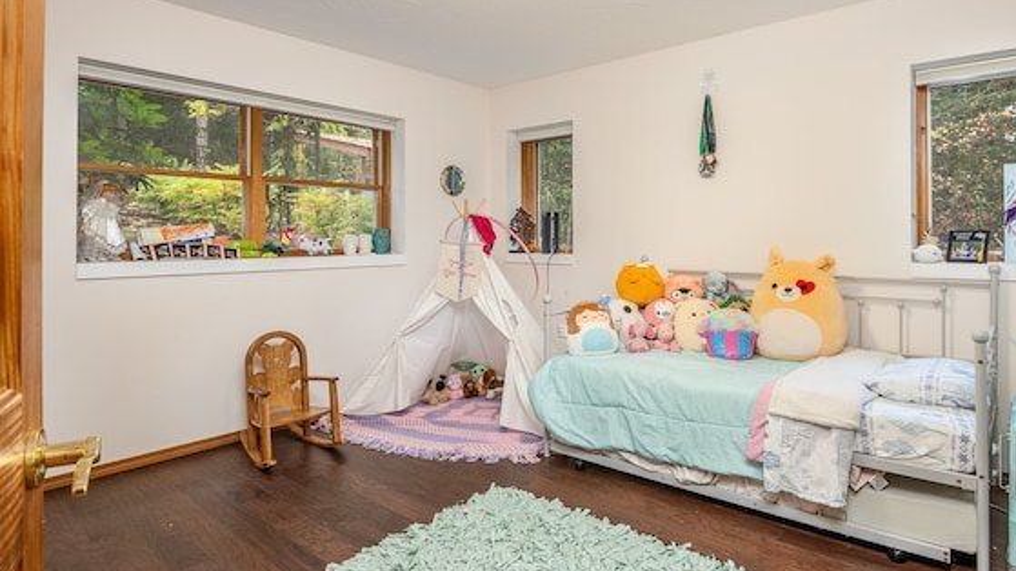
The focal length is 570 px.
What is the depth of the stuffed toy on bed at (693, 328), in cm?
322.7
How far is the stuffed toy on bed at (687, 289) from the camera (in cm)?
345.1
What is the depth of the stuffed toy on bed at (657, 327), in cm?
332.8
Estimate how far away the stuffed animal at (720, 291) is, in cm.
339.5
